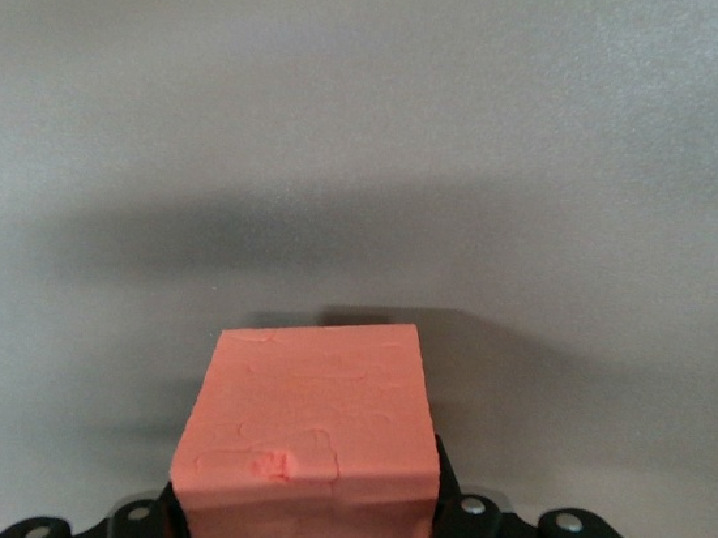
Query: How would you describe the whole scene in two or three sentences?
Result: A plain grey surface fills most of the view, with soft dark shadows across it. At the bottom is a salmon-orange block with a lightly cracked, dented face. Black gripper parts with round silver fasteners show on both sides of it.
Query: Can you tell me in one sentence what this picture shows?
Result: An orange-pink block sits at the bottom of the view between black gripper parts, in front of a plain grey surface.
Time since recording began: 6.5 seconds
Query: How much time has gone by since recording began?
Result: It has been 6.5 seconds since recording began.
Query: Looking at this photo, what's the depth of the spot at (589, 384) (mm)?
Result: 172
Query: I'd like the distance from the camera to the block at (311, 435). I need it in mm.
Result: 120
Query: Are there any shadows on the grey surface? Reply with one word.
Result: Yes
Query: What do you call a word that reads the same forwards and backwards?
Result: A word that reads the same in both directions is called a palindrome.
